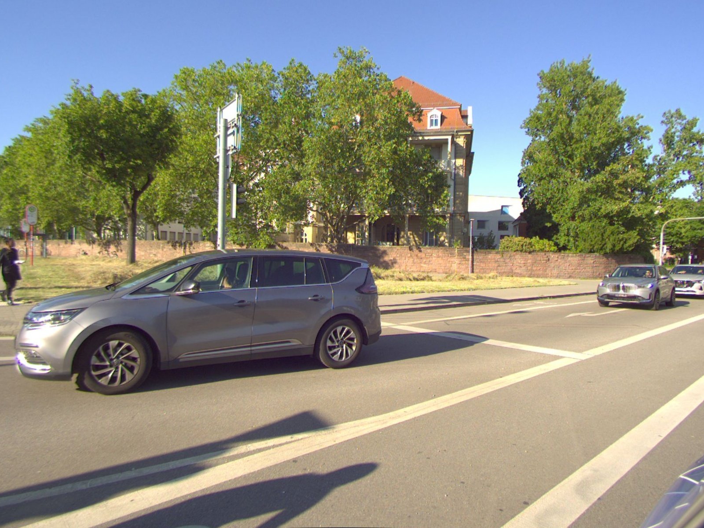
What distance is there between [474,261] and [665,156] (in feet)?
72.1

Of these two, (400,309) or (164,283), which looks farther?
(400,309)

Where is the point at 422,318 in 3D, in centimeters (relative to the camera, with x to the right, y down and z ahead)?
(185, 139, 1153)

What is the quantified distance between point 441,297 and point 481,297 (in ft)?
6.69

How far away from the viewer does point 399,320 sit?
11173mm

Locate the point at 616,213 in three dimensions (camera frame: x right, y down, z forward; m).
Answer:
(24.34, -4.50, 40.66)

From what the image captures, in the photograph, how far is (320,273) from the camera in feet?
20.3

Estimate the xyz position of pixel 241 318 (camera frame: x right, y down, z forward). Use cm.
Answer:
(-140, 67, 554)

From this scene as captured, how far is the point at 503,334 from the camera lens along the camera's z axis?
368 inches

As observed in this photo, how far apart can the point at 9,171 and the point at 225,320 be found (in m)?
62.3

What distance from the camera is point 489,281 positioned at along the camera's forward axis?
2578 cm

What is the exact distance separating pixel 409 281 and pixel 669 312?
417 inches

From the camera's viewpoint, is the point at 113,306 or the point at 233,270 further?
the point at 233,270

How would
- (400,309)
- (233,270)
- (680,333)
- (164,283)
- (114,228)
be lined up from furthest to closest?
1. (114,228)
2. (400,309)
3. (680,333)
4. (233,270)
5. (164,283)

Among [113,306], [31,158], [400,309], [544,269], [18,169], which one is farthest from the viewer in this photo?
[18,169]

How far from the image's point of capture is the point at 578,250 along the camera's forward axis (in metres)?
46.4

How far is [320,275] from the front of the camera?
611 centimetres

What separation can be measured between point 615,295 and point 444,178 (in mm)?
25947

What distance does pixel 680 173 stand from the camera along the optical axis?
129ft

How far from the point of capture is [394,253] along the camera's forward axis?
127 feet

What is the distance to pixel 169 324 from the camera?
16.7ft

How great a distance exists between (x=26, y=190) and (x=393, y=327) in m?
58.9

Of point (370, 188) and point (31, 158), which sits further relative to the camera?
point (31, 158)
